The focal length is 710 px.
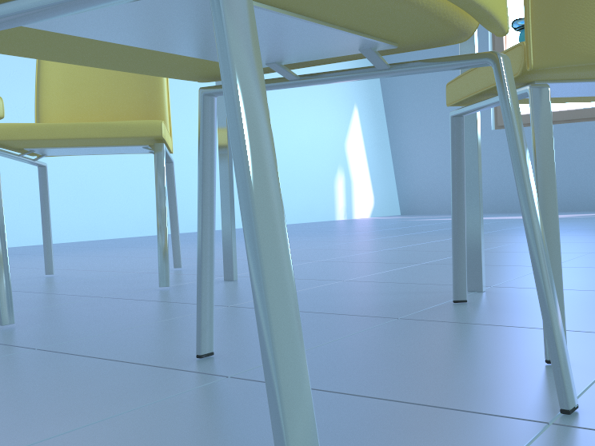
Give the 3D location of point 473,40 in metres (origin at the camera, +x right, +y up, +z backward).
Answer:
(0.33, 0.34, -1.32)

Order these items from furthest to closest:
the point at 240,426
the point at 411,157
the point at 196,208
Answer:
the point at 411,157
the point at 196,208
the point at 240,426

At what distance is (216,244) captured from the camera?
3.21m

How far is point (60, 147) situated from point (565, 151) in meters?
4.77

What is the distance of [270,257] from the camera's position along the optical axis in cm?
33

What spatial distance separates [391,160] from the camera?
6.55 meters

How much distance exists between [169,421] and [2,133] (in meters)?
1.13

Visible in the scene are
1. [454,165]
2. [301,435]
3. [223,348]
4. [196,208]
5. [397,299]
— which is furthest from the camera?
[196,208]

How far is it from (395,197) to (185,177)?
254 cm

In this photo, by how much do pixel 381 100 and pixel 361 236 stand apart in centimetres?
351

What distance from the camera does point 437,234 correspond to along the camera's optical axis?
3.24m

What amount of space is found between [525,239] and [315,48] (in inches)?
87.8

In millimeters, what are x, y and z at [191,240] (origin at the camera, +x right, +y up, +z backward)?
(-524, -89, -3565)

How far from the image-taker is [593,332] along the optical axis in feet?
3.00

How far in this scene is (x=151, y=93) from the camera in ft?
6.49

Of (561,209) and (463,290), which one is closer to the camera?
(463,290)

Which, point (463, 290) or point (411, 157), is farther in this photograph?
point (411, 157)

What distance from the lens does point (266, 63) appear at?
73cm

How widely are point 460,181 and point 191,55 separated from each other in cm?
64

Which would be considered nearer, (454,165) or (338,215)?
(454,165)

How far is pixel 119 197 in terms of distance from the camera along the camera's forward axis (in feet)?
13.7

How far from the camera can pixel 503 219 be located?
463 cm

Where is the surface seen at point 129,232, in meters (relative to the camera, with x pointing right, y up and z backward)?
(-0.98, -0.06, -4.22)
